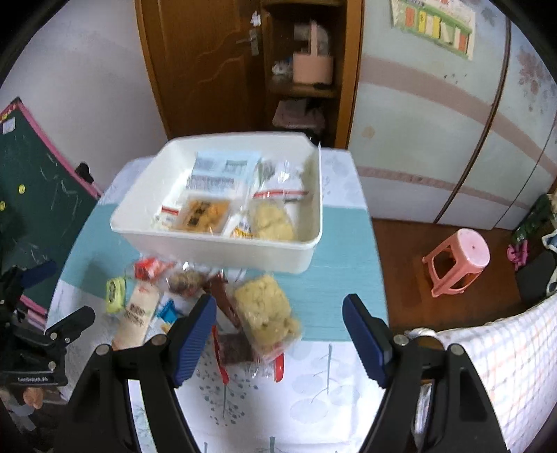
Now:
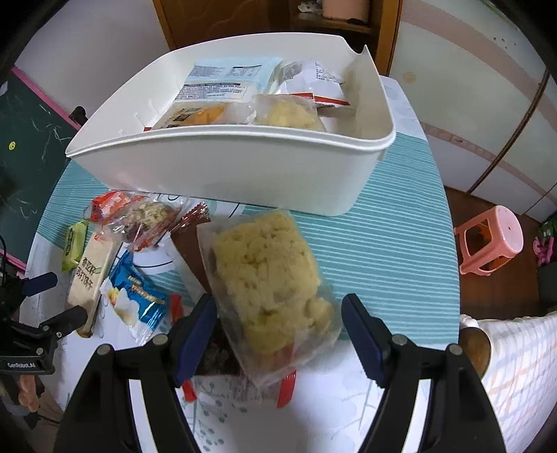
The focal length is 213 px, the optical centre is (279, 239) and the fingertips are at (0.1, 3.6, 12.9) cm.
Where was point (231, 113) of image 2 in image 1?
[231, 208]
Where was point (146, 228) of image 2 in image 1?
[191, 286]
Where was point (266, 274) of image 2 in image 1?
[263, 307]
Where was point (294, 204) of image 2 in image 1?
[274, 269]
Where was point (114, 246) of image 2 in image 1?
[159, 296]
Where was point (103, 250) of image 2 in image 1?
[150, 298]
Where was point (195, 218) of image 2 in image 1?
[218, 279]
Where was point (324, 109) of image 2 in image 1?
[291, 200]
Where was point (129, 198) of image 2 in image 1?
[165, 264]
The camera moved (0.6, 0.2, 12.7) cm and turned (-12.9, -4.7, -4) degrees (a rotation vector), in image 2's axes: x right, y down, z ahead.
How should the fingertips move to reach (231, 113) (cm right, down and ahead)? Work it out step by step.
Match in image 1: (231, 208)
Lens distortion: too large to triangulate
Depth ≈ 18.3 cm
Right of the camera ≈ -4.8 cm
Down from the camera ≈ -12.6 cm
From the fingertips = (right, down, depth) - fingertips = (-4.8, -12.6, 18.3) - (0.1, 3.6, 12.9) = (-4.9, -16.2, 5.4) cm
If I closed now, would that point be between the fingertips? no
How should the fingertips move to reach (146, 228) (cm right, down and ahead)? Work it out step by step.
Match in image 1: (191, 286)
Lens distortion: too large to triangulate
Depth ≈ 13.5 cm
Right of the camera ≈ -9.8 cm
Down from the camera ≈ -0.9 cm
From the fingertips = (right, down, depth) - fingertips = (-9.8, -0.9, 13.5) - (0.1, 3.6, 12.9) = (-9.9, -4.5, 0.6) cm
If I closed now, would that point be between the fingertips? no
